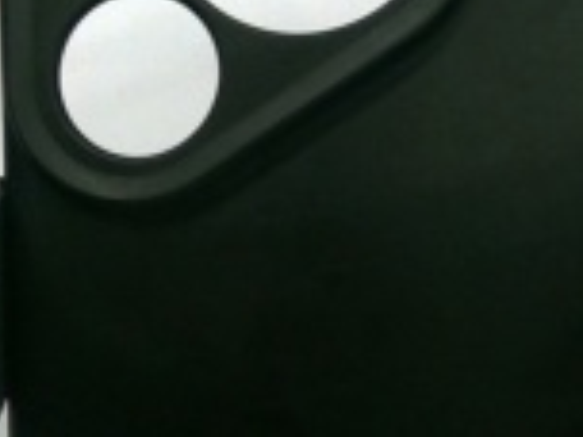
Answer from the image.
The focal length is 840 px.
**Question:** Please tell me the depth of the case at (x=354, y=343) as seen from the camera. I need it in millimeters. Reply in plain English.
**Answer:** In this image, the depth of the case at (x=354, y=343) is roughly 83 millimeters.

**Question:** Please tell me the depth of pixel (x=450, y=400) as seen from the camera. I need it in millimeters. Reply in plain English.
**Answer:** In this image, the depth of pixel (x=450, y=400) is roughly 85 millimeters.

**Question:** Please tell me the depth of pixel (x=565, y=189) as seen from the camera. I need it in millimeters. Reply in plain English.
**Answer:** In this image, the depth of pixel (x=565, y=189) is roughly 82 millimeters.

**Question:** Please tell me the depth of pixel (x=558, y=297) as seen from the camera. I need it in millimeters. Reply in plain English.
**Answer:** In this image, the depth of pixel (x=558, y=297) is roughly 84 millimeters.

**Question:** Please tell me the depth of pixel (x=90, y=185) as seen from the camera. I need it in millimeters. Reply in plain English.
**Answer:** In this image, the depth of pixel (x=90, y=185) is roughly 80 millimeters.

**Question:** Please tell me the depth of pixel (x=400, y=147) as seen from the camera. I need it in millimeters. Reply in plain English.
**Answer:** In this image, the depth of pixel (x=400, y=147) is roughly 80 millimeters.

